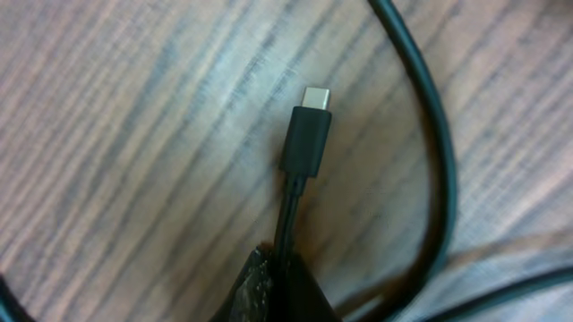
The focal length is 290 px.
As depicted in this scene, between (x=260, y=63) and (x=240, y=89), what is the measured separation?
11 millimetres

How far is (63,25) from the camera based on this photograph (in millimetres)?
100

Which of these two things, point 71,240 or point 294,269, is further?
point 71,240

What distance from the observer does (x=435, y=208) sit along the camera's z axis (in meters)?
0.09

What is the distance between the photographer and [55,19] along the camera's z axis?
10.0 centimetres

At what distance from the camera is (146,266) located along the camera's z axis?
0.344 feet

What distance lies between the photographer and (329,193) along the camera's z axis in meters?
0.10

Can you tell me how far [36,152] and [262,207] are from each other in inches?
3.36

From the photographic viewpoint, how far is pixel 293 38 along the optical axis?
0.09 meters

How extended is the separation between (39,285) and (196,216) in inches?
2.69

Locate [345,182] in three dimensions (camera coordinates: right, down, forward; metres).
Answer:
(0.020, 0.007, 0.096)

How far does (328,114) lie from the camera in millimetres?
88

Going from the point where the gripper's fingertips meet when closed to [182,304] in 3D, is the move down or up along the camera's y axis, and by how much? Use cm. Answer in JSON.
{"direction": "down", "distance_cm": 1.8}

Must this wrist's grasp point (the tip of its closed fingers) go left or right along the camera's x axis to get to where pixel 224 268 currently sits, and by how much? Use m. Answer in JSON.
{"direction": "left", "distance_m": 0.021}

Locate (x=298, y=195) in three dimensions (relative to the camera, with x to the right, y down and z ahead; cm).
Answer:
(0.5, 1.1, 9.1)

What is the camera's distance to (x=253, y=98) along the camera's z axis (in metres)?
0.10

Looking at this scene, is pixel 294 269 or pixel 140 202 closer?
pixel 294 269

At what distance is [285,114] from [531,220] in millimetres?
86

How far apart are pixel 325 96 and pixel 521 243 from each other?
79 millimetres

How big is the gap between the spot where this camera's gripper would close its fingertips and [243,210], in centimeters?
2.3

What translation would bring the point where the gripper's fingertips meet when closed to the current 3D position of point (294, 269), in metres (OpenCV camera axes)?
(0.003, -0.006, -0.019)

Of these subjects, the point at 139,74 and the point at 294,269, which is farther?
the point at 139,74

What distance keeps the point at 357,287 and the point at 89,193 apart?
0.10 meters

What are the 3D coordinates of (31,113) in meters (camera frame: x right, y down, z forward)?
(-0.091, -0.017, 0.104)

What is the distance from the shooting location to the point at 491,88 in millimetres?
89
